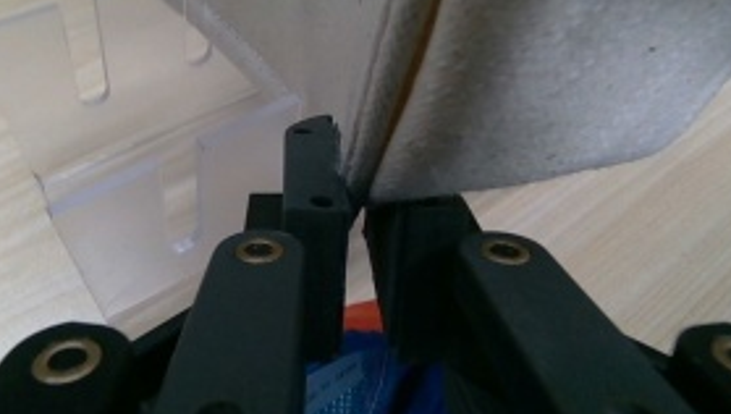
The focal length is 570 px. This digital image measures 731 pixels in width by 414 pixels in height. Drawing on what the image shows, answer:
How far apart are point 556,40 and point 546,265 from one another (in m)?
0.029

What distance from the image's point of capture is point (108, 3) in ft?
0.508

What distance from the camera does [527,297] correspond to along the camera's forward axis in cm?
7.2

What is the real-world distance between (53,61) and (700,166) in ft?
0.828

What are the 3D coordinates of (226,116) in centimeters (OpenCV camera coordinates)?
(-5.5, -3.6, 21.8)

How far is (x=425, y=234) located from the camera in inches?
3.46

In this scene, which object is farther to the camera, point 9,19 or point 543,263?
point 9,19

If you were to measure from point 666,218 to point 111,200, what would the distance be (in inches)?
8.08

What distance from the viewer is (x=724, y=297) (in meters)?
0.217

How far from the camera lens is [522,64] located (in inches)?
2.89

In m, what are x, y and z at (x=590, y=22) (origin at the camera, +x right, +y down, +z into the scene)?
(0.027, -0.023, 0.070)

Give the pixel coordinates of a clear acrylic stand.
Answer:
(132, 161)

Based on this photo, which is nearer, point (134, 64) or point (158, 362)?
point (158, 362)

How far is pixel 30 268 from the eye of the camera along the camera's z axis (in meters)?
0.177

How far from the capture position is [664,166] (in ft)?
0.814

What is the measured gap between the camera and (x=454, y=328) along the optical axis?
89 millimetres

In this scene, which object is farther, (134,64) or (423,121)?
(134,64)

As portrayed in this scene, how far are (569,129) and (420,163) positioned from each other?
0.022m
